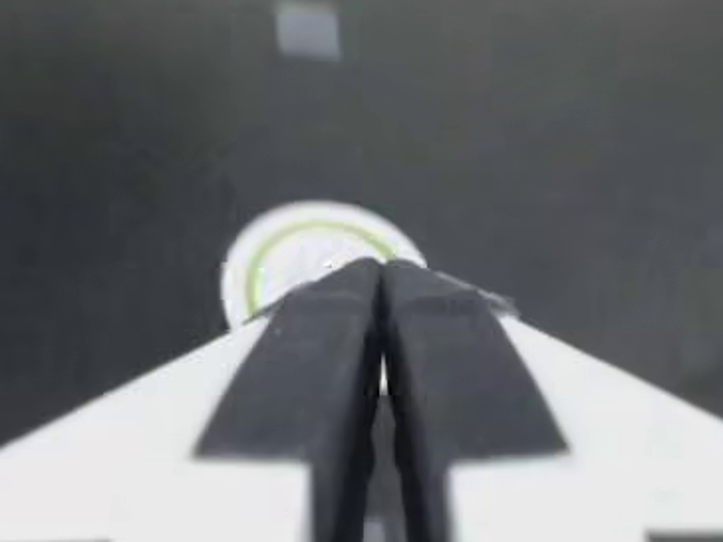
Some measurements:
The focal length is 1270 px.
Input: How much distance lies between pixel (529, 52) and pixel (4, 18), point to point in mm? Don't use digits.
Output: One hundred fifty-three millimetres.
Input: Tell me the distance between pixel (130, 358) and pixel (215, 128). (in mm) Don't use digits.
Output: Seventy-three millimetres.
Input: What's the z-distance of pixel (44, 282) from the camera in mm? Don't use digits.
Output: Three hundred eight millimetres.
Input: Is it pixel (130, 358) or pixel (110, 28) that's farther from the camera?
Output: Pixel (110, 28).
